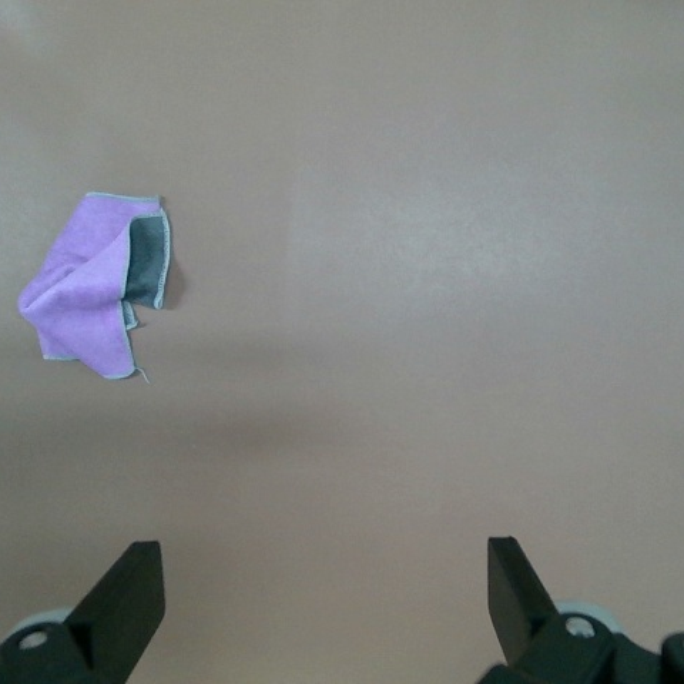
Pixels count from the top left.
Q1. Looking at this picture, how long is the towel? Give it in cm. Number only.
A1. 19.4

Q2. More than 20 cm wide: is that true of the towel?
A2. No

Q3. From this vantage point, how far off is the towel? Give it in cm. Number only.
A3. 57.5

